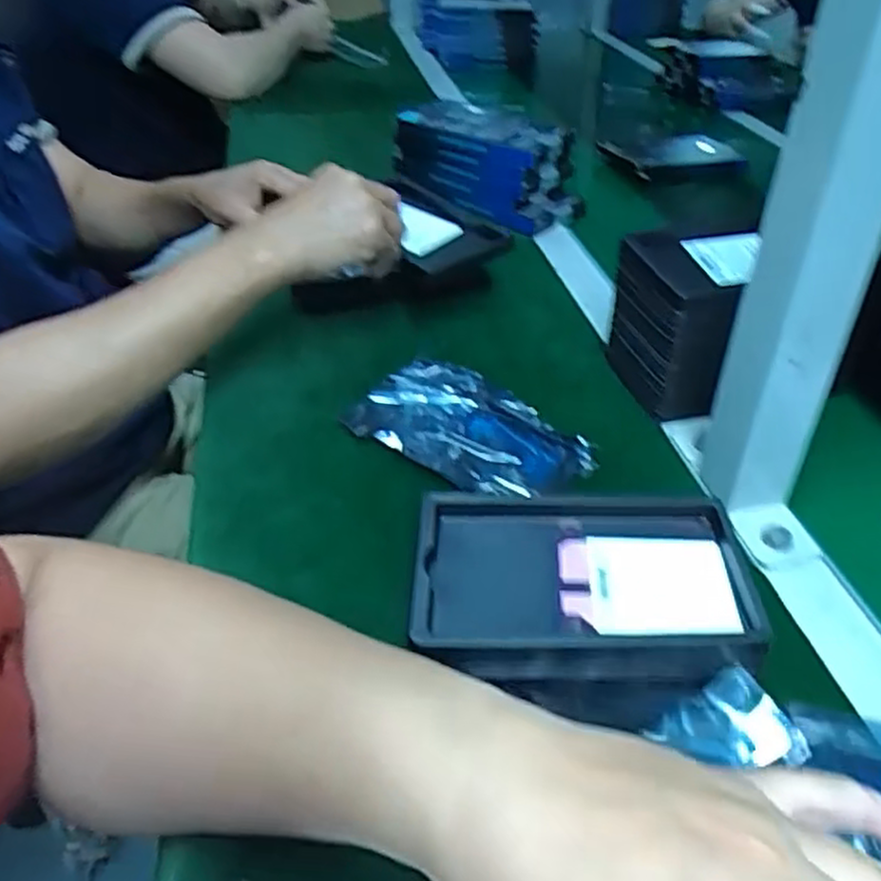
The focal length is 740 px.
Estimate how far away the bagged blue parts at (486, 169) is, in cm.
78.9
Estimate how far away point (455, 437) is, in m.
0.45
